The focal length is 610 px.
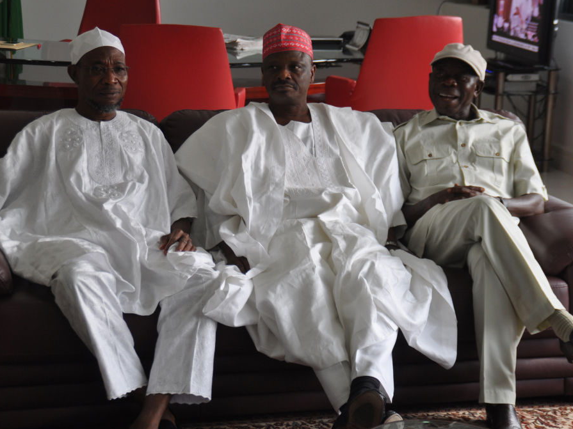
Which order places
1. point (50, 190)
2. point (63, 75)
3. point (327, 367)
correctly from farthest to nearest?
point (63, 75)
point (50, 190)
point (327, 367)

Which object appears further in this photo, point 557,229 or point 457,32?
point 457,32

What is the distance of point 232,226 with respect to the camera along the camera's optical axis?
2196 mm

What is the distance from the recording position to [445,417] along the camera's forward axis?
6.55ft

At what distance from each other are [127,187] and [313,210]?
67 cm

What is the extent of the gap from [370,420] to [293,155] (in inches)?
42.0

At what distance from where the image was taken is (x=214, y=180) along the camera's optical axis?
2275 millimetres

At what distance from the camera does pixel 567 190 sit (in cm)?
452

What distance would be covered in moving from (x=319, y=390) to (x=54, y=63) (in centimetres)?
247

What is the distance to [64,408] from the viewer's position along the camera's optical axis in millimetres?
1854

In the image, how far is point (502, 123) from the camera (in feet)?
8.28

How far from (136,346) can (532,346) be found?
1266 mm

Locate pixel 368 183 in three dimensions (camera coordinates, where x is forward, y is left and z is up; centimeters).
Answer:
(230, -31, 12)

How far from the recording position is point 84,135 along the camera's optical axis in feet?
7.31

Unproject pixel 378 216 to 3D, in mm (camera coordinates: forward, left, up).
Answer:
(2258, -337, -7)

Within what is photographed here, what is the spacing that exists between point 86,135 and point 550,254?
5.43 feet

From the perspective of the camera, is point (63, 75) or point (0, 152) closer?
point (0, 152)

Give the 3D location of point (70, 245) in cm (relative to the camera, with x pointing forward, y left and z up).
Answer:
(196, 69, -10)

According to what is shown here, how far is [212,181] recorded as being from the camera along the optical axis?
2275 millimetres

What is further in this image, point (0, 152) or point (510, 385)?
point (0, 152)

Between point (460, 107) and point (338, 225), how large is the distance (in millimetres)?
794

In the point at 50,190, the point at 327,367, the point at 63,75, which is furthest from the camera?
the point at 63,75

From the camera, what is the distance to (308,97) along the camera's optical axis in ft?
14.1
